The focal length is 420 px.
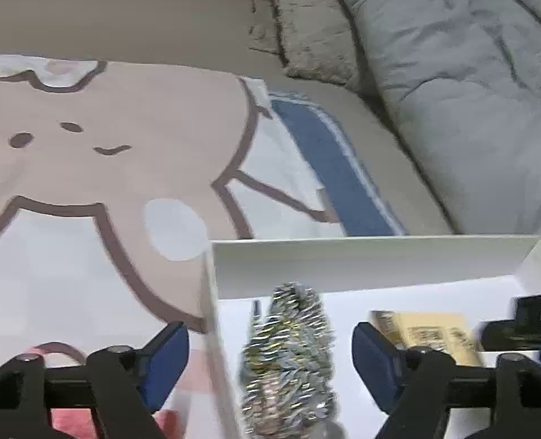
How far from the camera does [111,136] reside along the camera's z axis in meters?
0.354

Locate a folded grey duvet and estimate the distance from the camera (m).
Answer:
[496, 77], 0.502 m

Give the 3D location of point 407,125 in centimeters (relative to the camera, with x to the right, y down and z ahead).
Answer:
(17.9, -12.4, 51.9)

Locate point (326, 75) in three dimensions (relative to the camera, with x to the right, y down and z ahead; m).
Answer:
(0.091, -0.233, 0.646)

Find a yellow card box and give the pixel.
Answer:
(435,332)

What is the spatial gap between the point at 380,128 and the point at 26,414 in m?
0.577

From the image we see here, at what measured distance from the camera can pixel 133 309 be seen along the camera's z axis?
237 mm

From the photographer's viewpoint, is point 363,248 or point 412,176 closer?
point 363,248

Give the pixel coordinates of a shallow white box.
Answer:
(362,267)

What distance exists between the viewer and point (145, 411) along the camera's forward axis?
72 mm

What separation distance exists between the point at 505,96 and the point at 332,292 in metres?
0.393

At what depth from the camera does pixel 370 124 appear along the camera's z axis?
0.574m

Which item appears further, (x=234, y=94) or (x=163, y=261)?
(x=234, y=94)

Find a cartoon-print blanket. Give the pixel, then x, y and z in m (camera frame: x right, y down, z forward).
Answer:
(19, 189), at (-0.189, -0.024, 0.275)

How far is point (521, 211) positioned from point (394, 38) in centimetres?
30.9

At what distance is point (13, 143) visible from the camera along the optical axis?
1.013ft

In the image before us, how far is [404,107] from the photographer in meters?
0.520

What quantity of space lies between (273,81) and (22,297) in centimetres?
48.4

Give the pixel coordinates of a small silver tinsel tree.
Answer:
[289,363]

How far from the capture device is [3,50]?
17.67 inches

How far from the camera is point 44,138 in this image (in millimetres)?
327

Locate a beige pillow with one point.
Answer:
[300,9]

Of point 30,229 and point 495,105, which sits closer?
point 30,229
